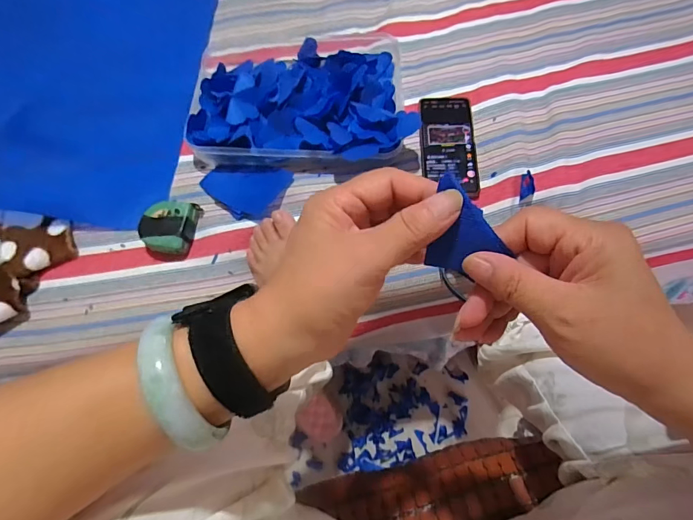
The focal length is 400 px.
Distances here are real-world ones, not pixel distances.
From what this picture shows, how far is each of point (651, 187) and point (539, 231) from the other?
1.451ft

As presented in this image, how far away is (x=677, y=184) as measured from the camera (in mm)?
495

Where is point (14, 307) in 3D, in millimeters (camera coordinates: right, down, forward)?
(-402, 58, 528)

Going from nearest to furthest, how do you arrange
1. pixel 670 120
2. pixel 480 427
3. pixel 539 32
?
pixel 670 120, pixel 539 32, pixel 480 427

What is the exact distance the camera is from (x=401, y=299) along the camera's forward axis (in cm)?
52.9

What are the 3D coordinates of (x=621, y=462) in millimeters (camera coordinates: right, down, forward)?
(199, 146, 273)

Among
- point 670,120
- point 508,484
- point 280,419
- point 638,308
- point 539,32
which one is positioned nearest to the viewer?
point 638,308

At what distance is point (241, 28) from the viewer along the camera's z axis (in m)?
0.686

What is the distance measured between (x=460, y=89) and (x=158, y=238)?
0.472 meters

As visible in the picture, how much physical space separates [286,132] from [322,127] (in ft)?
0.173

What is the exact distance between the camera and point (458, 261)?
0.214 m

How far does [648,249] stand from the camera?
50.2 centimetres

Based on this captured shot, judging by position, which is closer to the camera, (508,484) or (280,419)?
(280,419)

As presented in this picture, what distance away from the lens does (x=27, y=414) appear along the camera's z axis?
18.1 centimetres

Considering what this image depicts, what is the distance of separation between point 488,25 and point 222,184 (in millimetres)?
494

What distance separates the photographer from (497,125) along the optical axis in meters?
0.562

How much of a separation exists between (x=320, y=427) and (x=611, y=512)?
0.687 metres

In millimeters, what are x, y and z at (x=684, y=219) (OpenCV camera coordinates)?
(442, -53, 487)

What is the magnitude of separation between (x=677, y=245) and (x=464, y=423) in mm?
559

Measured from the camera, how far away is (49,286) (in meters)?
0.559

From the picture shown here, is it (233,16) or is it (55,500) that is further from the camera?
(233,16)

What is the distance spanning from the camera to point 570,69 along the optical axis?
1.895ft
